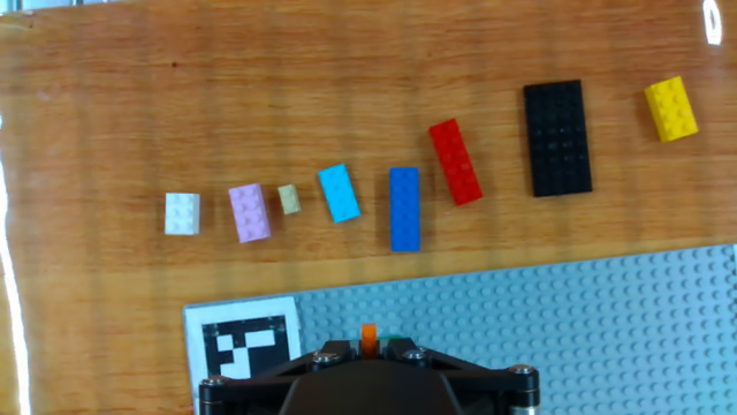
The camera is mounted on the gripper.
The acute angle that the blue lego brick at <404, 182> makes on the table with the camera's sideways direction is 90 degrees.
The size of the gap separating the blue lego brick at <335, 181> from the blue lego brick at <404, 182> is 0.7 inches.
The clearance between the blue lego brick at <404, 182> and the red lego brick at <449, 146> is 0.5 inches.
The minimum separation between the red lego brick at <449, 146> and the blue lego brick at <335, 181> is 2.1 inches.
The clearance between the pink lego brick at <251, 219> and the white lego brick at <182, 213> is 0.8 inches.
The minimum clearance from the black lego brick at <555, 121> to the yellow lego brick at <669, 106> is 1.3 inches.
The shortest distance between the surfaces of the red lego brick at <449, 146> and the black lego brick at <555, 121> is 1.2 inches.
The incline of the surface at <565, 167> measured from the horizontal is 2 degrees.
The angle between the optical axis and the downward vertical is 4 degrees.
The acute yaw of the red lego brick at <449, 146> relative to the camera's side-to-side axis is 71 degrees.
